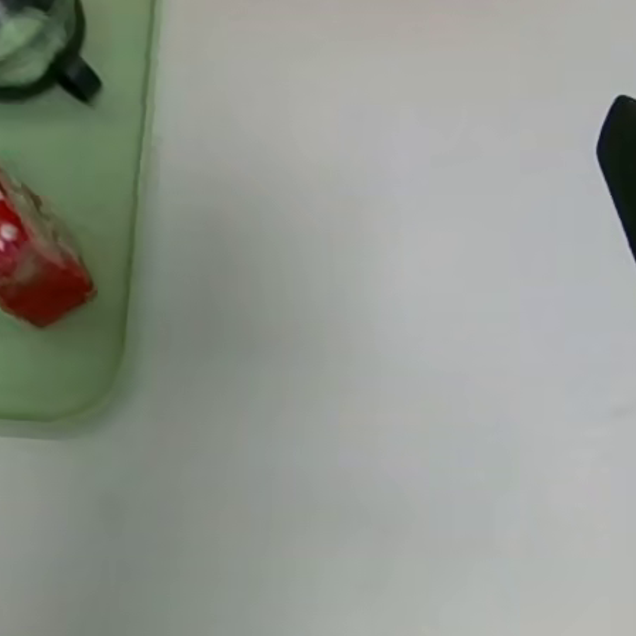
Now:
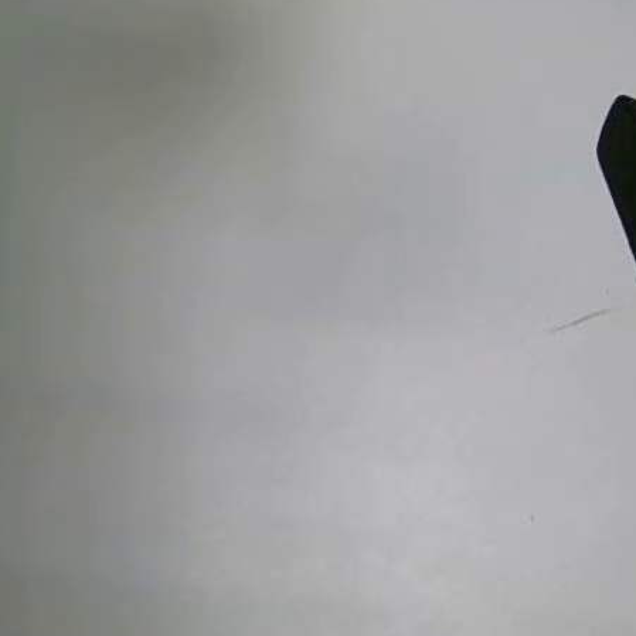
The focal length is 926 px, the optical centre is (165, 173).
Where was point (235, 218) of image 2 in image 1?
[335, 338]
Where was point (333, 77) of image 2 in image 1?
[403, 236]
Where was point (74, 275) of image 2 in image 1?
[214, 381]
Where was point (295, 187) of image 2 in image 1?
[379, 315]
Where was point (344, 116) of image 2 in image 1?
[414, 263]
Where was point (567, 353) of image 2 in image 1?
[608, 442]
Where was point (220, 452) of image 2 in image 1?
[328, 521]
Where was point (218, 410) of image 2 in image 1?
[326, 486]
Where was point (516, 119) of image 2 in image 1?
[546, 262]
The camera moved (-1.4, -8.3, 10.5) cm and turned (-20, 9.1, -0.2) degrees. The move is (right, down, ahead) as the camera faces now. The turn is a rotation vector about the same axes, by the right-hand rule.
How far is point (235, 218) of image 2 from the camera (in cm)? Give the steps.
Same point in image 1: (335, 338)
Lens distortion: small
With the camera's turn undone = (335, 338) rotated by (20, -9.1, 0.2) degrees = (185, 11)
Disparity in y = 11 - 218 = -207 px
Pixels from centre = 11 - 173 = -162 px
Depth = (focal length · move down - pixels from centre · move ahead) / disparity = (926 · (-8.3) - (-162) · 10.5) / (-207) = (-7685.8 - (-1701)) / (-207) = -5984.8 / (-207) = 28.9 cm
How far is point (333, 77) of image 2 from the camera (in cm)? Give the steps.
Same point in image 1: (403, 236)
Lens distortion: small
With the camera's turn undone = (403, 236) rotated by (20, -9.1, 0.2) degrees = (256, -92)
Disparity in y = -92 - 77 = -169 px
Pixels from centre = -92 - 173 = -265 px
Depth = (focal length · move down - pixels from centre · move ahead) / disparity = (926 · (-8.3) - (-265) · 10.5) / (-169) = (-7685.8 - (-2782.5)) / (-169) = -4903.3 / (-169) = 29.0 cm
